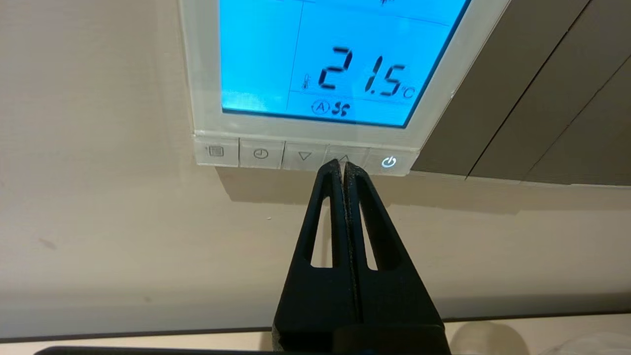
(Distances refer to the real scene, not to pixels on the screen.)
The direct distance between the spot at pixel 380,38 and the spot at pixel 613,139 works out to 11.9 cm.
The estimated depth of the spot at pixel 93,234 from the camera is 17.8 cm.
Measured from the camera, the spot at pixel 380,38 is 9.2 cm away.
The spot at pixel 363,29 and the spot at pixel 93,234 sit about 17.9 cm from each other.
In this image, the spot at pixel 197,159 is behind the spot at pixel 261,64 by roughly 2.4 cm.
